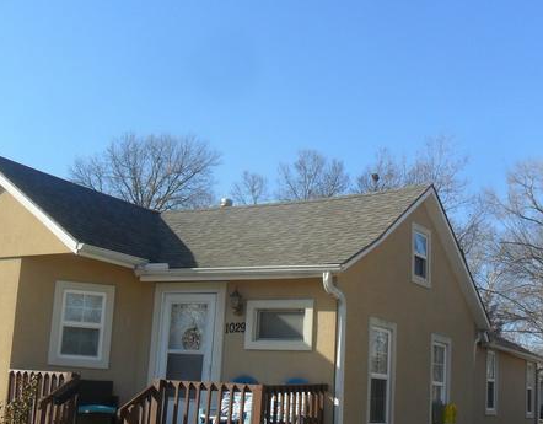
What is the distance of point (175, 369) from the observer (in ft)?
36.0

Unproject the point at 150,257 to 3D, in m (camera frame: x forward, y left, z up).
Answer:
(11.58, 1.90, -0.72)

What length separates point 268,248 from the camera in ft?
36.3

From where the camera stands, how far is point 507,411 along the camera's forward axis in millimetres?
19086

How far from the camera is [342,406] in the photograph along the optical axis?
9.54 meters

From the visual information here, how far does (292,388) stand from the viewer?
8872 mm

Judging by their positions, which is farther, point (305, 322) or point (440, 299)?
point (440, 299)

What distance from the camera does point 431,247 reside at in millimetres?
13037

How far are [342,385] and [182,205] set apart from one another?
97.5ft

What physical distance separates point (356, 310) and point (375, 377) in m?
1.26

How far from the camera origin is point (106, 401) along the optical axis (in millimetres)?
10503

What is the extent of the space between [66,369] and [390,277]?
198 inches

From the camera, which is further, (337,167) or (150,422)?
(337,167)

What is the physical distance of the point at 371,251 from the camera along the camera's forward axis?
1066 cm

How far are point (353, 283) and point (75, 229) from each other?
159 inches

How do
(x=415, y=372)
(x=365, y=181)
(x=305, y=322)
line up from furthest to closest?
(x=365, y=181) > (x=415, y=372) > (x=305, y=322)

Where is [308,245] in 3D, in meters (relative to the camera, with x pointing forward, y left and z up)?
(10.83, -0.55, -0.49)

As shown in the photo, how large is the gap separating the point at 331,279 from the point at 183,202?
30.0 m

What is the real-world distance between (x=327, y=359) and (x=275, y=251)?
1.91 meters

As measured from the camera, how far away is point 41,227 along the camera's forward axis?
10575mm

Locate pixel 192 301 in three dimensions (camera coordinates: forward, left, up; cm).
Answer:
(1104, 119, -135)

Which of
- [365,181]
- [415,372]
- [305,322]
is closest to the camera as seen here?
[305,322]

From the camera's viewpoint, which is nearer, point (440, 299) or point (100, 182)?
point (440, 299)
